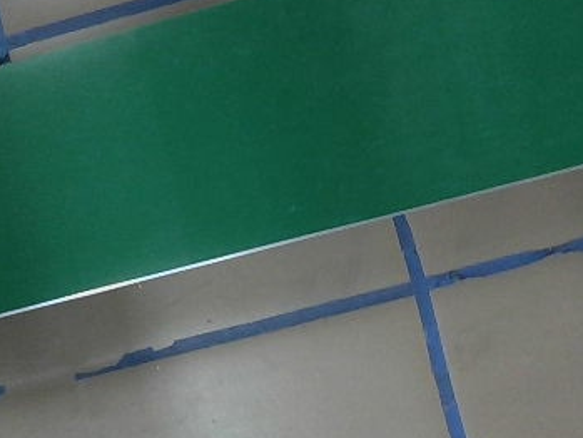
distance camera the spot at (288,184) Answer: approx. 18.2 in
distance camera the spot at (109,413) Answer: approx. 21.7 in
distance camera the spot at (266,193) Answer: approx. 18.2 in
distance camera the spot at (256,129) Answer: approx. 18.3 in
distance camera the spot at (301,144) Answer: approx. 18.2 in
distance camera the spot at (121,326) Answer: approx. 21.7 in
